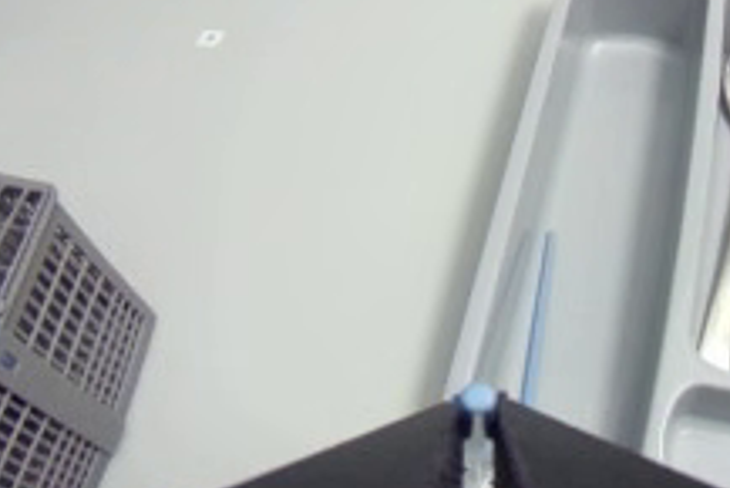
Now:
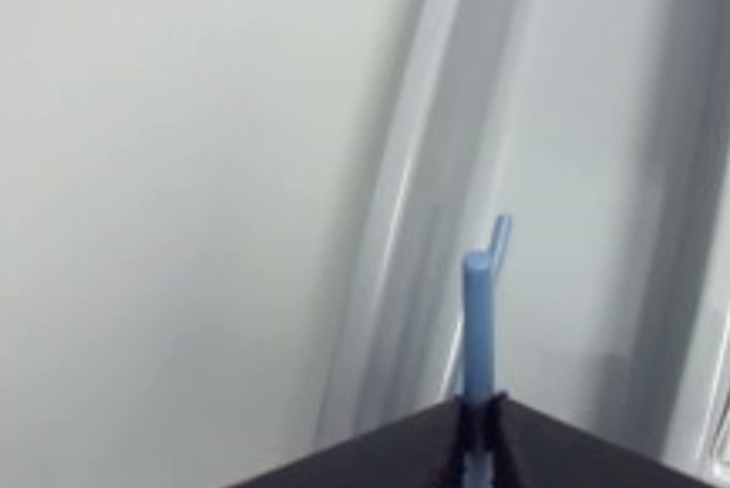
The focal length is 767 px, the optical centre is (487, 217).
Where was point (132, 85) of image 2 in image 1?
[303, 162]
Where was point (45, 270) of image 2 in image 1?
[227, 272]
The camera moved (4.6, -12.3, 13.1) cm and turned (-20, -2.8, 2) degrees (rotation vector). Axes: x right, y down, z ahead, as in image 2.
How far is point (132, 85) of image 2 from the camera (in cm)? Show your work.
In image 1: (303, 162)
Lens distortion: too large to triangulate
Estimated depth ≈ 26.6 cm
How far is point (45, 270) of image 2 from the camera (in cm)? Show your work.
In image 1: (227, 272)
Lens distortion: too large to triangulate
Estimated depth ≈ 25.6 cm
